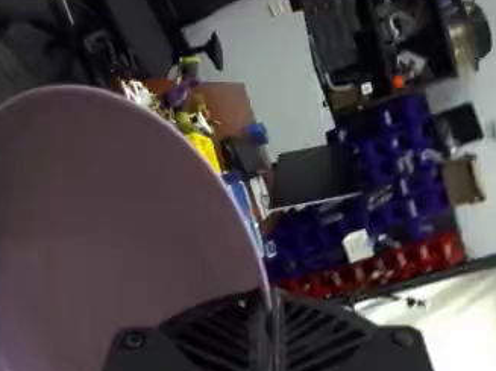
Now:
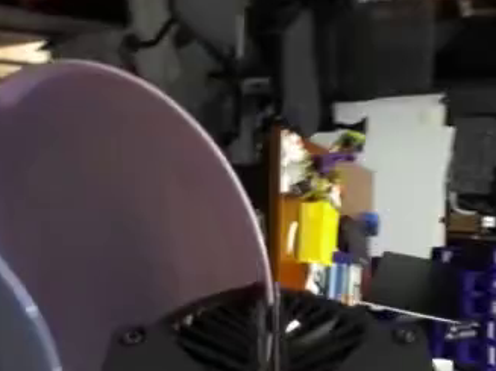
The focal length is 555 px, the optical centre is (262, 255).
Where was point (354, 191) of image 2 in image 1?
[227, 110]
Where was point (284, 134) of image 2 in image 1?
[123, 83]
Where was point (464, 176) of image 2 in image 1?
[330, 53]
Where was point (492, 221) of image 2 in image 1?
[369, 87]
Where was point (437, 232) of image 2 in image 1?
[324, 116]
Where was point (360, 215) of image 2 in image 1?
[242, 130]
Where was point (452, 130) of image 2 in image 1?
[302, 14]
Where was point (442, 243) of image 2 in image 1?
[332, 125]
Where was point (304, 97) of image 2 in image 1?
[144, 35]
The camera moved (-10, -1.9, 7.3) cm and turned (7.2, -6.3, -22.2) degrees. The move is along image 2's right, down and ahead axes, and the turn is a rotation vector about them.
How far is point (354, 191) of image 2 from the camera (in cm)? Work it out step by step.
In image 1: (227, 110)
Lens distortion: small
Without the rotation = (227, 110) rotated by (-7.2, 6.3, 22.2) degrees = (330, 190)
Parallax in x = 330 − 354 = -24 px
Pixels from centre = 330 − 262 = 68 px
Depth = (focal length × move right − pixels from centre × move ahead) / parallax = (555 × (-10) − 68 × 7.3) / (-24) = (-5550 − 496.4) / (-24) = -6046.4 / (-24) = 251.9 cm
